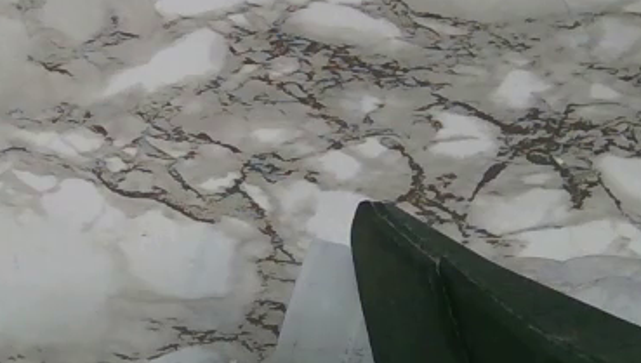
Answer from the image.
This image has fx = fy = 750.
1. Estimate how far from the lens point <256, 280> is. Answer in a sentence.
Point <256, 280> lies at roughly 20.2 centimeters from the camera.
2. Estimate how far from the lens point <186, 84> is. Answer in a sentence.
Point <186, 84> lies at roughly 22.8 centimeters from the camera.
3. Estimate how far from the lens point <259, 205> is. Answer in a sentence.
Point <259, 205> lies at roughly 21.2 centimeters from the camera.
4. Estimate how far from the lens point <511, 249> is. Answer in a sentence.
Point <511, 249> lies at roughly 21.1 centimeters from the camera.
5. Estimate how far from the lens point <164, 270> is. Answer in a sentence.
Point <164, 270> lies at roughly 20.2 centimeters from the camera.
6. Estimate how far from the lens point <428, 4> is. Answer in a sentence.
Point <428, 4> lies at roughly 24.7 centimeters from the camera.
